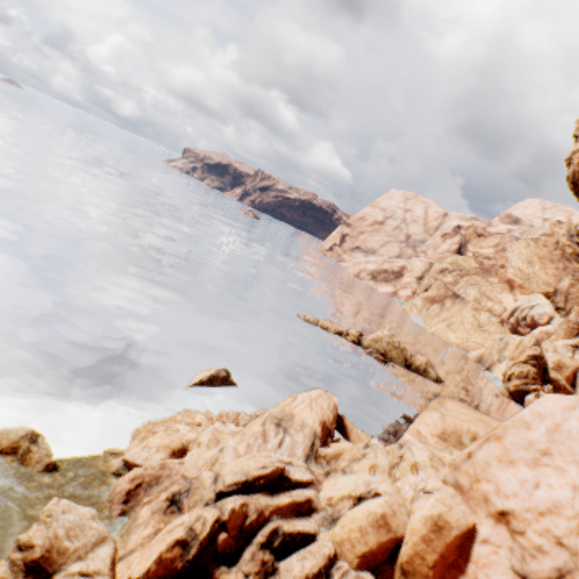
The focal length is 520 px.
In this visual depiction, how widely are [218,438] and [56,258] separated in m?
28.5

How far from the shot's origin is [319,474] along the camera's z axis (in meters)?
17.3

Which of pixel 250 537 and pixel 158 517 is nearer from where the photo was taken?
pixel 250 537

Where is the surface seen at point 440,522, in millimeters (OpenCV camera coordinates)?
(3659, 5432, 13330)

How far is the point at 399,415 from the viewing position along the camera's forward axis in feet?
138

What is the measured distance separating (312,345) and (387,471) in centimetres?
3449

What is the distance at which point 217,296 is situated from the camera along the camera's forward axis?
52597 millimetres

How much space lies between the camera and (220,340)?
40732 millimetres

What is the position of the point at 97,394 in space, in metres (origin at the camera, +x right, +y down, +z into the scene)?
(-8.76, 4.58, 25.95)

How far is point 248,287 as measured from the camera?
62.4 m

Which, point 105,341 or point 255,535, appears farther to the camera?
point 105,341

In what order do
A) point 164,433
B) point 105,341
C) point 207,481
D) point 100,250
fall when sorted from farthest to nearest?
point 100,250 → point 105,341 → point 164,433 → point 207,481

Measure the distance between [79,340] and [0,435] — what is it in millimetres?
11129

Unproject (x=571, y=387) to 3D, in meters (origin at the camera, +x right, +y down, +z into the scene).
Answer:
(36.98, 12.43, 68.90)

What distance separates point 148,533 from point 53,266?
29184mm

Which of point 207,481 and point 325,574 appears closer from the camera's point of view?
point 325,574

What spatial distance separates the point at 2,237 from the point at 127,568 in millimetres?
34160

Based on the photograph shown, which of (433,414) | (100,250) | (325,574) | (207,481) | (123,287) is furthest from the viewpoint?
(100,250)

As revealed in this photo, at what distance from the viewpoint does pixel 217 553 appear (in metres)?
14.2

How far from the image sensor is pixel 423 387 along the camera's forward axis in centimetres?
5373

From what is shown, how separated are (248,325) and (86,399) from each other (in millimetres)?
23123

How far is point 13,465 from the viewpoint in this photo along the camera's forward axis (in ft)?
63.0

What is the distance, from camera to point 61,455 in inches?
829
